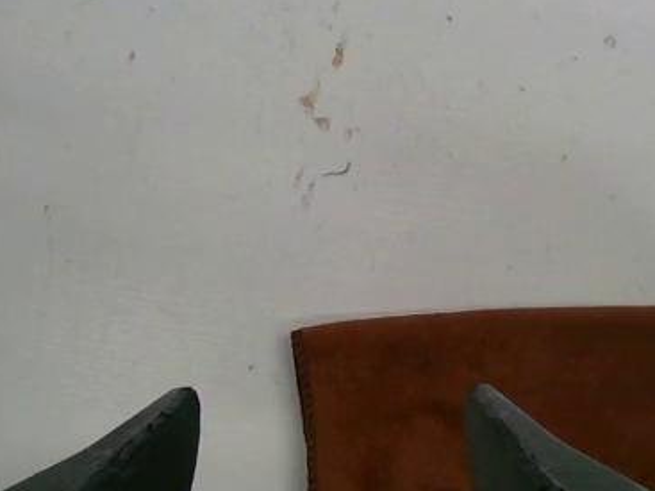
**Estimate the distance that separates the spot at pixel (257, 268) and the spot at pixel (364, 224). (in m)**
0.059 m

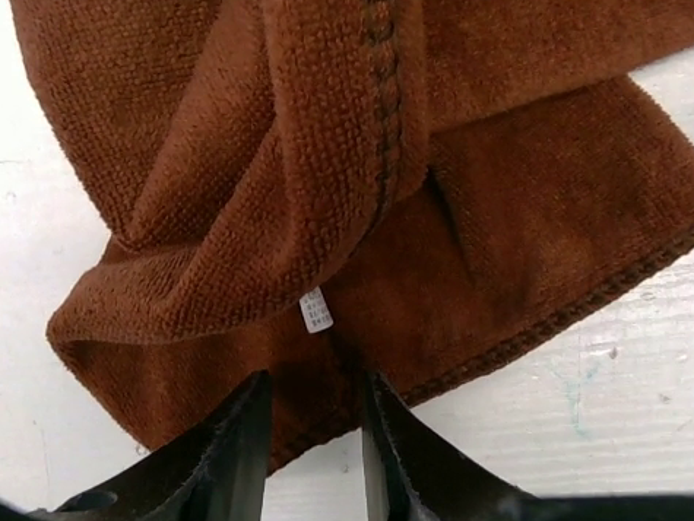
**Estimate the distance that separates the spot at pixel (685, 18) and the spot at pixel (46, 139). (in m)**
0.166 m

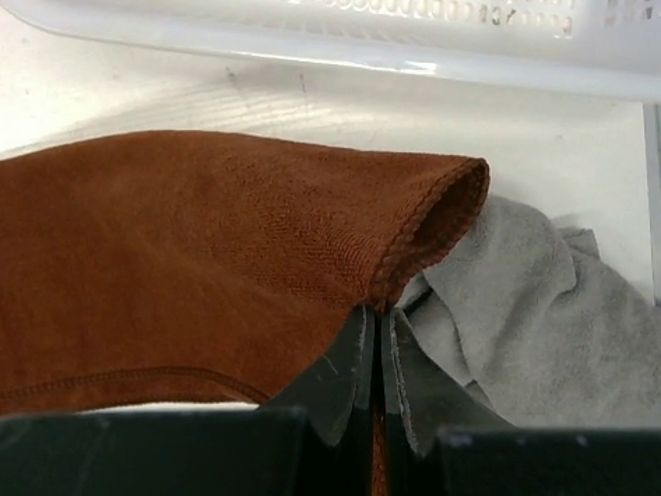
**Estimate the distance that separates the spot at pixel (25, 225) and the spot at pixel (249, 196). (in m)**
0.203 m

